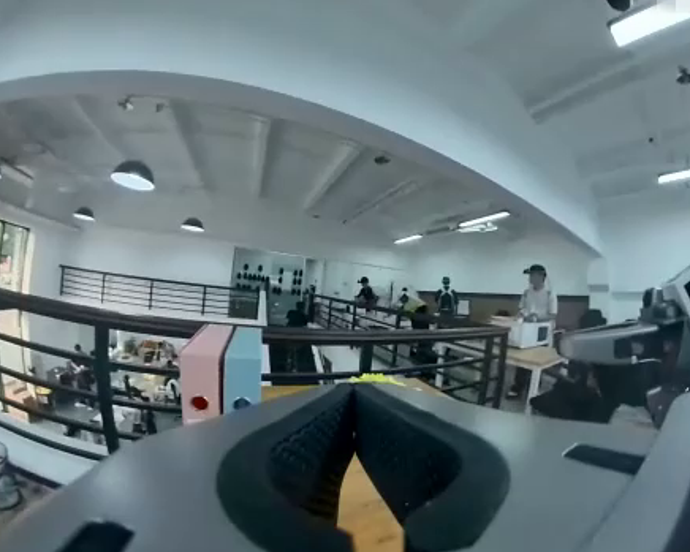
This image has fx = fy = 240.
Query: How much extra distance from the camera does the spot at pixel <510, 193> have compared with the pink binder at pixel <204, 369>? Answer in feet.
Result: Around 4.6 feet
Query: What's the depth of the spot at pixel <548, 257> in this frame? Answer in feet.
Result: Around 13.8 feet
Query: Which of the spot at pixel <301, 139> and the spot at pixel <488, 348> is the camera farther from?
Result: The spot at pixel <301, 139>
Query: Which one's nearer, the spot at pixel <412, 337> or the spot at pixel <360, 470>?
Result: The spot at pixel <360, 470>
